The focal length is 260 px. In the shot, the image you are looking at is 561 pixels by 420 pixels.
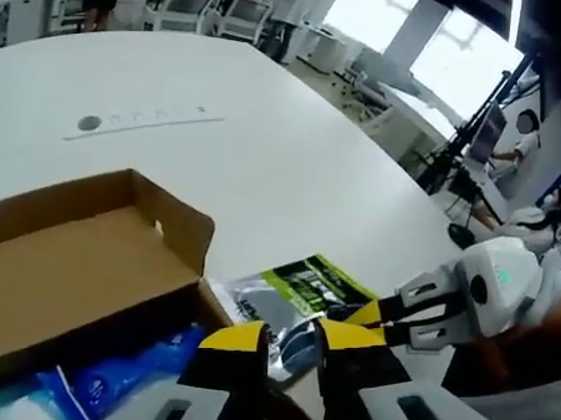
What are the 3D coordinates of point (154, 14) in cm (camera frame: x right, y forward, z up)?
(-114.2, 164.5, 171.4)

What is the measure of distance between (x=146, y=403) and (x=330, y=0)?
6.299 meters

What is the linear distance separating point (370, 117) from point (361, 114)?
5.44 inches

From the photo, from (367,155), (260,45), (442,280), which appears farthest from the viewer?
(260,45)

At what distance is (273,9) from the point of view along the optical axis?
2599mm

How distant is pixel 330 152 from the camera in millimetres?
547

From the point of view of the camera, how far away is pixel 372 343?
2.96 inches

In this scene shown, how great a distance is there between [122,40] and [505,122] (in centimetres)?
137.1

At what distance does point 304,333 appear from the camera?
0.692 ft

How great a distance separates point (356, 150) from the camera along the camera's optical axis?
61.3 centimetres

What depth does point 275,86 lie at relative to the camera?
2.289 ft

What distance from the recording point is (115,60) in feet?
1.532

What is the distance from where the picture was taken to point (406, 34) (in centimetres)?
372.1

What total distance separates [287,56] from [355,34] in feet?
5.893

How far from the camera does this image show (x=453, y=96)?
3565 millimetres

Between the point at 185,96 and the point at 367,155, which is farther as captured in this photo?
the point at 367,155

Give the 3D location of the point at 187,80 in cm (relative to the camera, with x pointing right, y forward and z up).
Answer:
(-21.5, 51.8, 29.2)

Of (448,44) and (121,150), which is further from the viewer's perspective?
(448,44)

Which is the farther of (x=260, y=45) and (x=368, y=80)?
(x=368, y=80)

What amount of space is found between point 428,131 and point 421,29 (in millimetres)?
3586

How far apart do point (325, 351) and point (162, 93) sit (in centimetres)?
51.9

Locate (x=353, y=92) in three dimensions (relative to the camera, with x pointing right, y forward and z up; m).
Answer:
(1.156, 3.793, 1.880)

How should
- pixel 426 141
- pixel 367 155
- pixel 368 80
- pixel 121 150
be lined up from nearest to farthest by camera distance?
pixel 121 150
pixel 367 155
pixel 426 141
pixel 368 80
